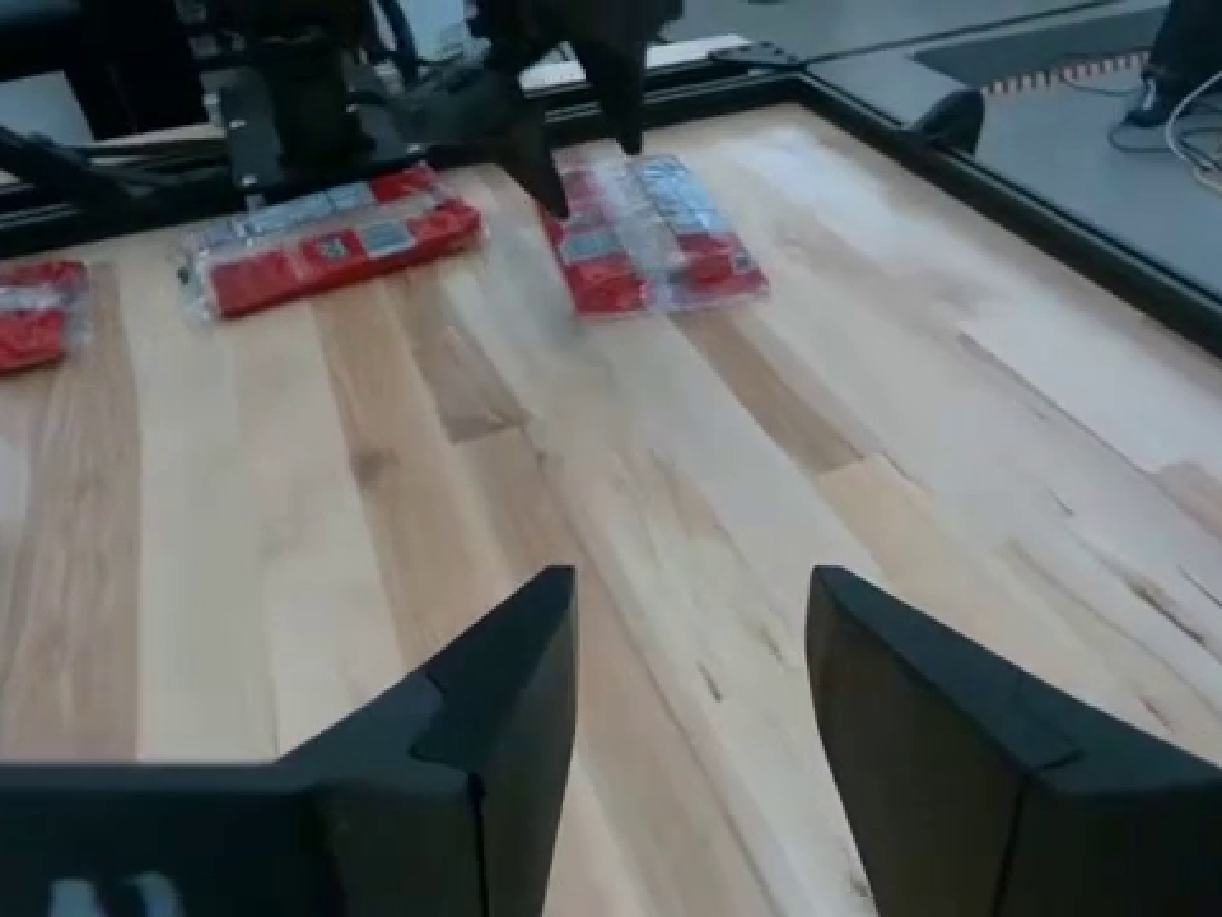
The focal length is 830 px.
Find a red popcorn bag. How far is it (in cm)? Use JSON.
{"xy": [360, 230], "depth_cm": 49.6}
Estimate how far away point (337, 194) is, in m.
0.532
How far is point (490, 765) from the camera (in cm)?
6.0
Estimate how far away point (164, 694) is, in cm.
28.2
